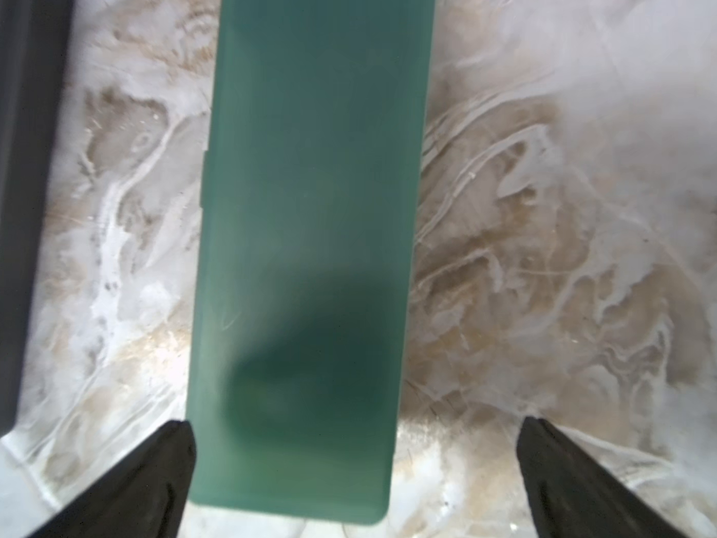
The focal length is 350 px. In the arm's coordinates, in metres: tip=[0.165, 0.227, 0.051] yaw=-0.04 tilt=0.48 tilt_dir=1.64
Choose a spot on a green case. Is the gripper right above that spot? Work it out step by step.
Green case: at (312, 159)
Going straight down, the gripper lands at: (363, 412)
Error right in the picture ≈ -0.017 m
Error up in the picture ≈ 0.074 m
Picture right, in the arm's axes = (cos(yaw), sin(yaw)) = (cos(-0.04), sin(-0.04)) = (0.999, -0.040)
Picture up, in the arm's axes = (-sin(yaw), cos(yaw)) = (0.040, 0.999)
Move = error right × picture right + error up × picture up = -0.017 × (0.999, -0.040) + 0.074 × (0.040, 0.999) = (-0.014, 0.075) m
Target = tip + move = (0.165, 0.227) + (-0.014, 0.075) = (0.151, 0.302) m
Length of the move = √((-0.014)² + 0.075²) = 0.076 m
Lined up (within 0.02 m)? 0.076 ≥ 0.02, so no
